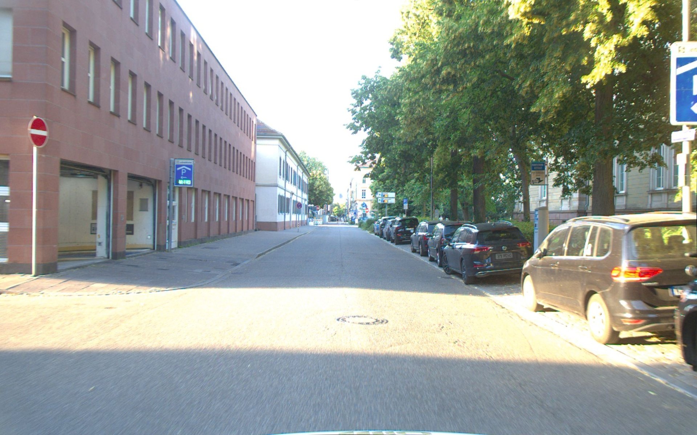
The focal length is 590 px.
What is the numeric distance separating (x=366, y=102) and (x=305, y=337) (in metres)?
25.7

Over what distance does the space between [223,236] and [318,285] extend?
74.0 ft

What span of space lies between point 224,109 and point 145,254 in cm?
1579

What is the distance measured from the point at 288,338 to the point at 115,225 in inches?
458

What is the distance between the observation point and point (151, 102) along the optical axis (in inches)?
795

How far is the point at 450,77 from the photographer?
50.2 feet

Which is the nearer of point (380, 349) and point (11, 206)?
point (380, 349)

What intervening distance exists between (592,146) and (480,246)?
12.5 ft

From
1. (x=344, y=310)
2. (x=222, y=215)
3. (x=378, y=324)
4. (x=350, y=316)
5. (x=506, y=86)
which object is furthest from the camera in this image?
(x=222, y=215)

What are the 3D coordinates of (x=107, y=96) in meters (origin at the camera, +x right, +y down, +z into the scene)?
(-6.78, -3.09, 16.11)

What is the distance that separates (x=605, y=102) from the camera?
16.7 meters

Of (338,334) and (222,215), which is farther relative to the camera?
(222,215)

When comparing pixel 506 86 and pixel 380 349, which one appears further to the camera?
pixel 506 86

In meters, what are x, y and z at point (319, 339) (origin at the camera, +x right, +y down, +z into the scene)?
(-0.43, 1.47, 7.21)

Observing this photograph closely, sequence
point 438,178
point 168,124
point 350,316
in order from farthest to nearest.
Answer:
point 438,178, point 168,124, point 350,316

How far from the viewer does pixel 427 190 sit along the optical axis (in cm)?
4569

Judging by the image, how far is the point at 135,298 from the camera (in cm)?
1057

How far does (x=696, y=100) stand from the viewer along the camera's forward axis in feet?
36.5

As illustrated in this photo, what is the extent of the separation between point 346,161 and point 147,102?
53.5 ft

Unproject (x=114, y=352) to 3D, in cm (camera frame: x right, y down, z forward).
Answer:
(-266, 146, 650)

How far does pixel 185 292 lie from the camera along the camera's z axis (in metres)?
11.7

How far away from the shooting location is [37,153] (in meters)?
12.3

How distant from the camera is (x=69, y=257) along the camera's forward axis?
17397 mm
